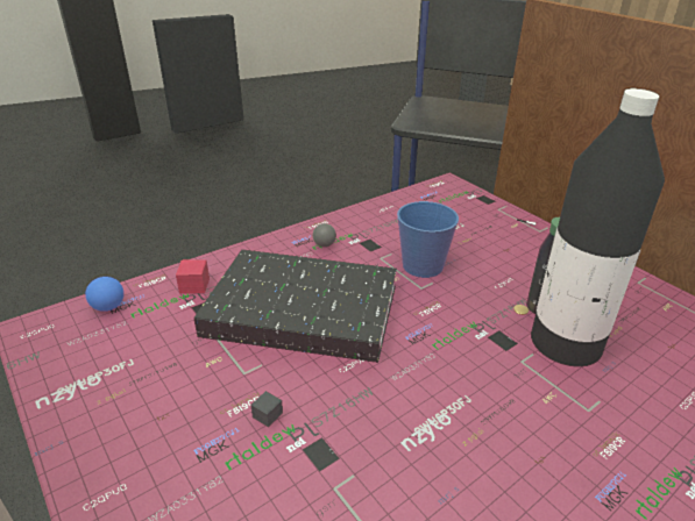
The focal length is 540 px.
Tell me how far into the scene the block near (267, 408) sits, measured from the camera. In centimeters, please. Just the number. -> 54.6
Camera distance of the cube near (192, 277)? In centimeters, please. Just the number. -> 71.8
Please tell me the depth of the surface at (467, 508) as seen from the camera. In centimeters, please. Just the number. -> 47.8
